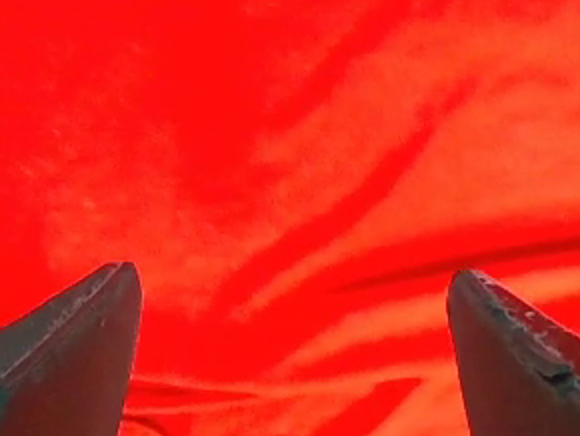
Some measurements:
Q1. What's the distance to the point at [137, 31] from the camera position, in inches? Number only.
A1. 10.9

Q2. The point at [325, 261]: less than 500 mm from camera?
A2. yes

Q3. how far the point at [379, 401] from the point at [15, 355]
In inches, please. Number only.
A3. 9.8

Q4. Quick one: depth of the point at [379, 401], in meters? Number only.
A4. 0.330

